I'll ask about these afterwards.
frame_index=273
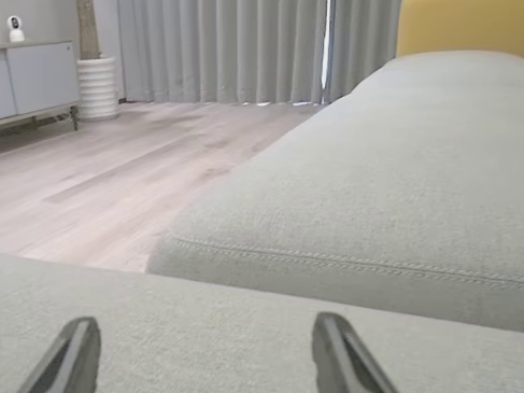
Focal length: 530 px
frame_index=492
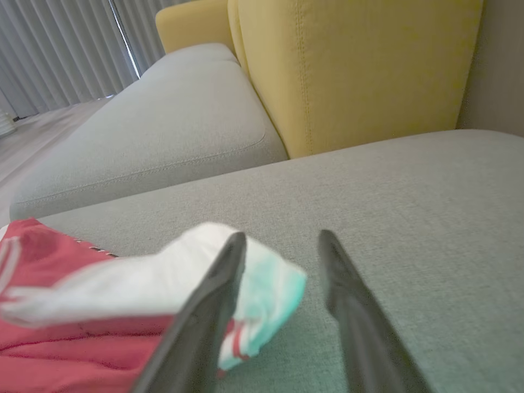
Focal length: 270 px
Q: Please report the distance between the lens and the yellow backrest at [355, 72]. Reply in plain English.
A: The yellow backrest at [355, 72] sits 398 mm from the camera.
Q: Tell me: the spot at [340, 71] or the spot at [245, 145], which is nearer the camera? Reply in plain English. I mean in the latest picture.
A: Measured from the camera, the closer of the spot at [340, 71] and the spot at [245, 145] is the spot at [340, 71].
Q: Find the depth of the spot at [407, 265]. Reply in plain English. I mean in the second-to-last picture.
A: The spot at [407, 265] lies at roughly 484 mm from the camera.
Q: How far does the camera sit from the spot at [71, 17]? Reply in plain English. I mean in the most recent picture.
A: The spot at [71, 17] lies at roughly 2968 mm from the camera.
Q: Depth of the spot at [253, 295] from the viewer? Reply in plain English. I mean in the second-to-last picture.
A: The picture puts the spot at [253, 295] at a depth of 363 mm.
